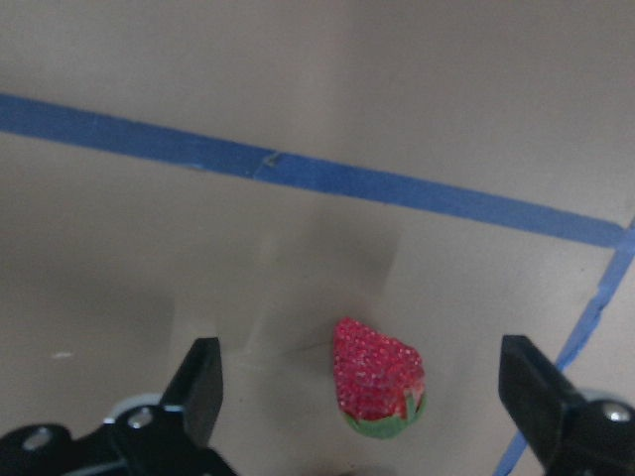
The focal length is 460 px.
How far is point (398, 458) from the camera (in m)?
0.192
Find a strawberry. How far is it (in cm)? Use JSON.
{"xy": [378, 371], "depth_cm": 14.3}
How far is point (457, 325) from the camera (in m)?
0.170
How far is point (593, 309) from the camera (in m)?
0.181
